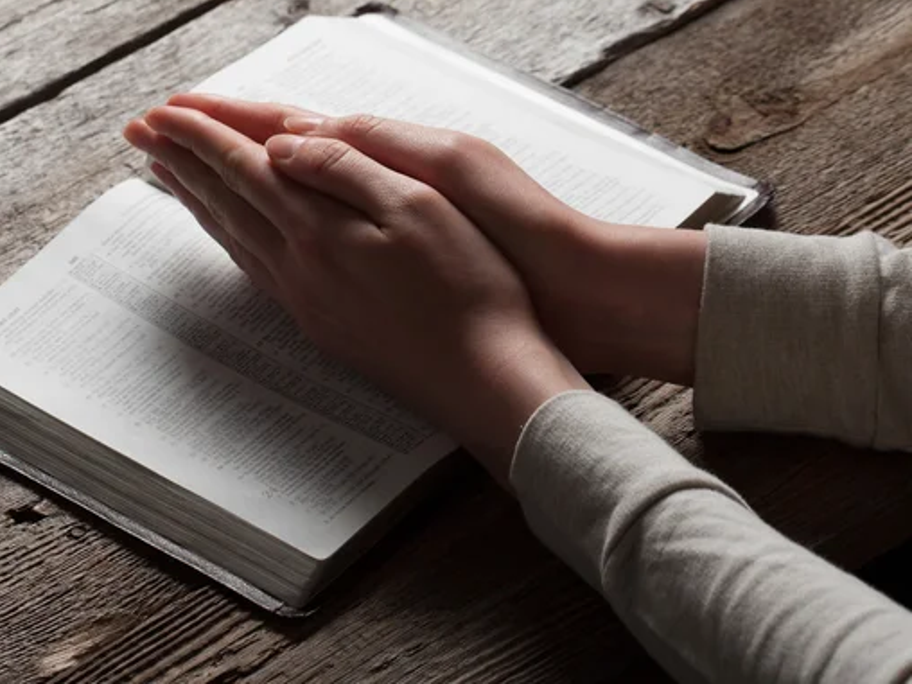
> How far from the camera would you say the open book @ 223,359 is?
891 mm
